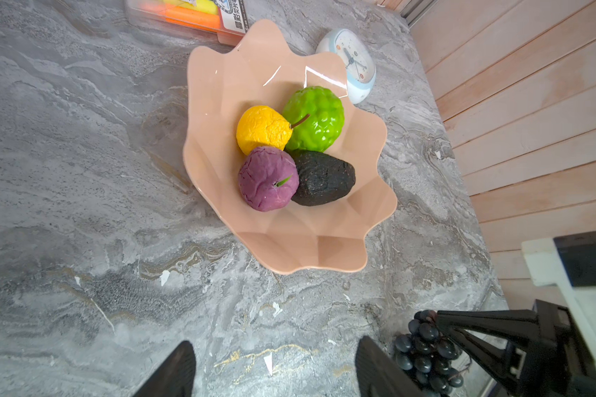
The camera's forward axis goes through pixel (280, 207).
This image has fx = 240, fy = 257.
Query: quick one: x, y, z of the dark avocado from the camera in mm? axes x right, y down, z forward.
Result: (55, -37, 250)
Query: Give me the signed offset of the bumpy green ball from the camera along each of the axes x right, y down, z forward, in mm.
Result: (41, -109, 240)
